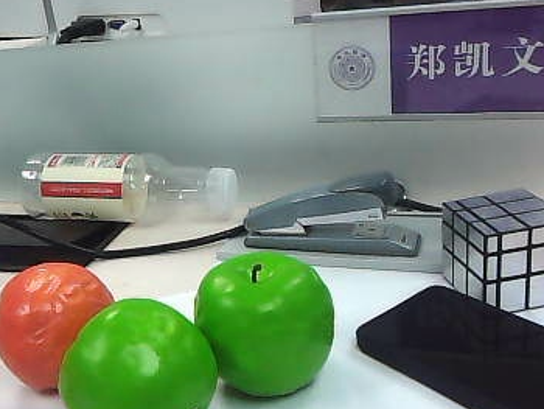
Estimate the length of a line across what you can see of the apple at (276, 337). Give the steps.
Physical size ≈ 8.0 cm
Edges: (238, 256), (300, 387)
Size in the image = √((300 - 238)² + (387 - 256)²) = 145 px
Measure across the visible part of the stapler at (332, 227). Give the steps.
Physical size ≈ 5.3 cm
Edges: (332, 184), (332, 252)
Size in the image = 252 - 184 = 68 px
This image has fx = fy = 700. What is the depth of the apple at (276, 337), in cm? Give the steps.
Depth = focal length · physical size / size in the image = 700 · 8.0 / 145 = 38.6 cm
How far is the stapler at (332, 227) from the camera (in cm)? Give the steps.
Depth = focal length · physical size / size in the image = 700 · 5.3 / 68 = 54.6 cm
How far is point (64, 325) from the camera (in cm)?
40.9
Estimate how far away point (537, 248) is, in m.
0.431
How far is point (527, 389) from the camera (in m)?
0.363
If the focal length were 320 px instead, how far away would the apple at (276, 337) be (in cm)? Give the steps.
Depth = focal length · physical size / size in the image = 320 · 8.0 / 145 = 17.7 cm
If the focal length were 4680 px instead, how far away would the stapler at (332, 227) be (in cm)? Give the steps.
Depth = focal length · physical size / size in the image = 4680 · 5.3 / 68 = 364.8 cm
